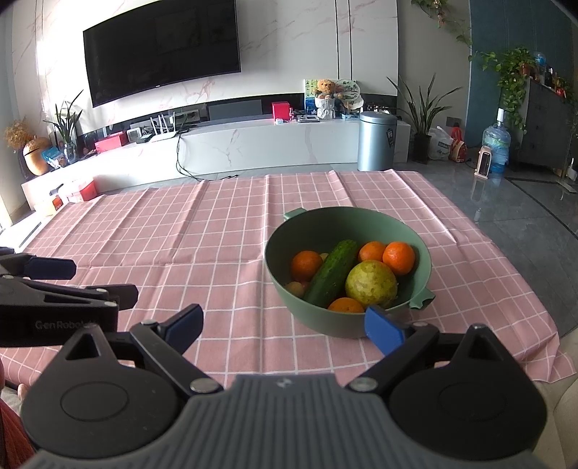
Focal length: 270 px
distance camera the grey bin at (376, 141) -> 1.55 meters.
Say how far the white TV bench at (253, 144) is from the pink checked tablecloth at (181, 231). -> 1.41 meters.
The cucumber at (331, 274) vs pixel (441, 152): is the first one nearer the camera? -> Yes.
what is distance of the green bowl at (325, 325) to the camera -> 0.26 meters.
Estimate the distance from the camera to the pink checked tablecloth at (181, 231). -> 0.51 meters.
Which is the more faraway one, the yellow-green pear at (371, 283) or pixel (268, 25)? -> Pixel (268, 25).
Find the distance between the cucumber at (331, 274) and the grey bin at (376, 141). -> 1.49 meters.
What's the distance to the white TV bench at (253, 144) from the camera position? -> 1.76 meters.
